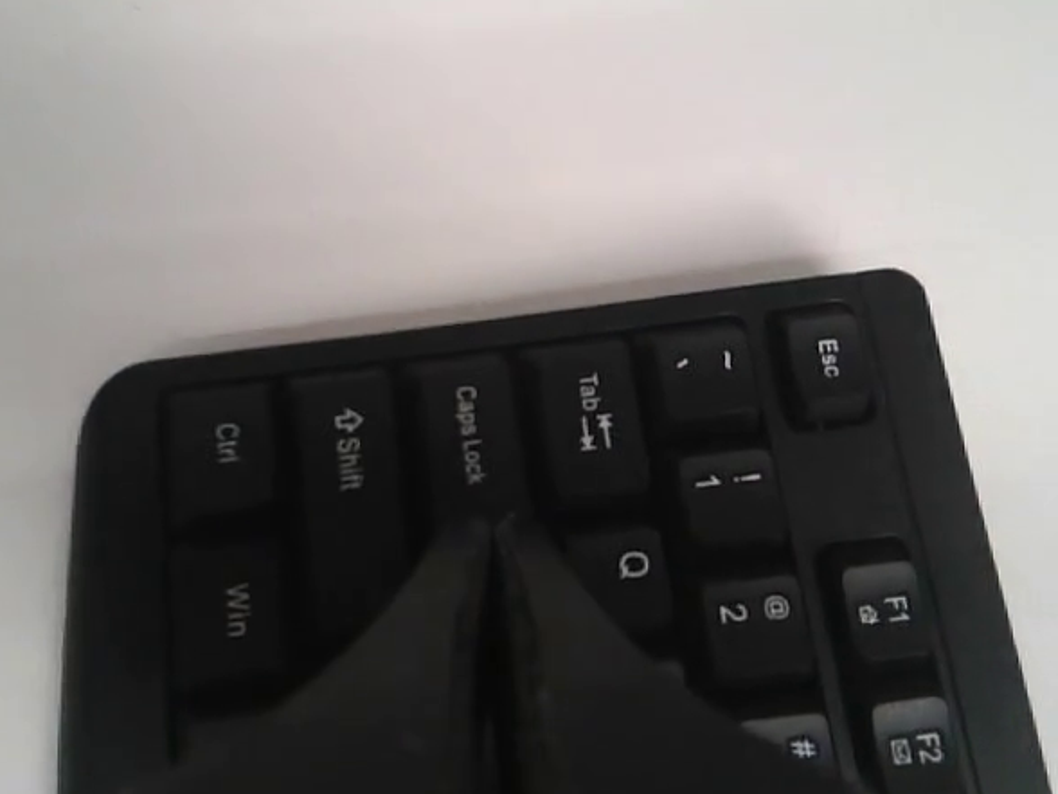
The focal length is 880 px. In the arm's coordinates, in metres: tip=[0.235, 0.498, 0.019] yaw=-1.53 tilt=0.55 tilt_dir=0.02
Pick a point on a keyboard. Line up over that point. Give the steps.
Keyboard: pixel (740, 460)
Spot straight below the gripper: (483, 615)
Offset right in the image ≈ 0.038 m
Offset up in the image ≈ 0.024 m
Image right, in the arm's axes = (cos(yaw), sin(yaw)) = (cos(-1.53), sin(-1.53)) = (0.041, -0.999)
Image up, in the arm's axes = (-sin(yaw), cos(yaw)) = (0.999, 0.041)
Move = offset right × image right + offset up × image up = 0.038 × (0.041, -0.999) + 0.024 × (0.999, 0.041) = (0.026, -0.037) m
Goal = tip + move = (0.235, 0.498) + (0.026, -0.037) = (0.261, 0.461) m
Length of the move = √(0.026² + (-0.037)²) = 0.045 m
Lined up already (within 0.02 m)? 0.045 ≥ 0.02, so no
